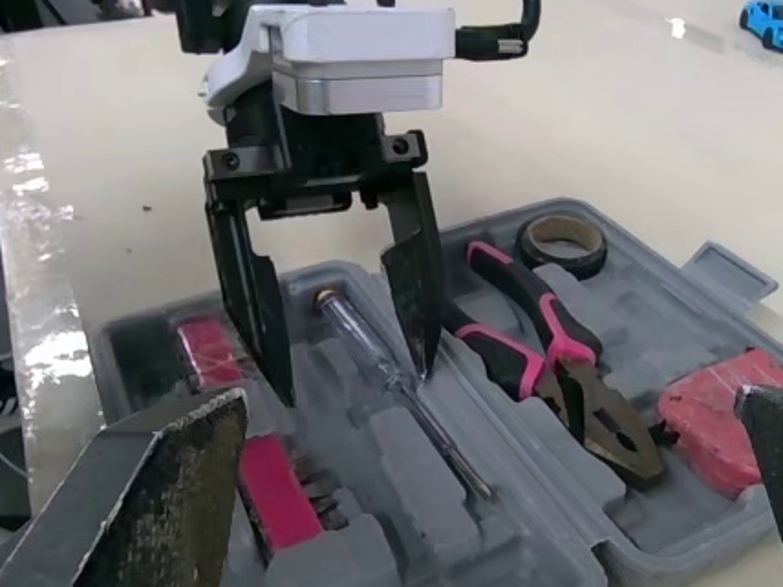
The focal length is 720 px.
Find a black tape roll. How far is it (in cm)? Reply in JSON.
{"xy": [544, 231], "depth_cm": 36.2}
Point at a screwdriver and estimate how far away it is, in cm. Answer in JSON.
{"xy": [364, 344], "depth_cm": 29.7}
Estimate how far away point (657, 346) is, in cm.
30.0
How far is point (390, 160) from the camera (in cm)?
24.7
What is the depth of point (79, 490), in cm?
6.7
